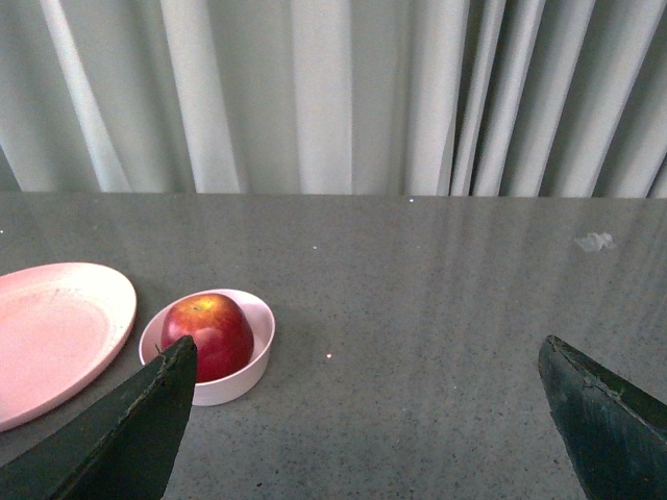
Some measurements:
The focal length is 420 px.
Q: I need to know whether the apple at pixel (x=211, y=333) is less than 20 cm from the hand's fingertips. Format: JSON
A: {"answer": false}
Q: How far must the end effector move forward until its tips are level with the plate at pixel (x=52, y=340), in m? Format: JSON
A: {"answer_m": 0.247}
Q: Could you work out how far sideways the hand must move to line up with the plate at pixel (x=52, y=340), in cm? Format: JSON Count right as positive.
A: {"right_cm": -29.9}
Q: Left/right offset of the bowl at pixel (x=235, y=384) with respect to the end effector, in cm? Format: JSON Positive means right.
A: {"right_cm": -9.1}
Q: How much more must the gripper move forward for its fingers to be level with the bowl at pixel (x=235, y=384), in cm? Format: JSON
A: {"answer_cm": 16.9}
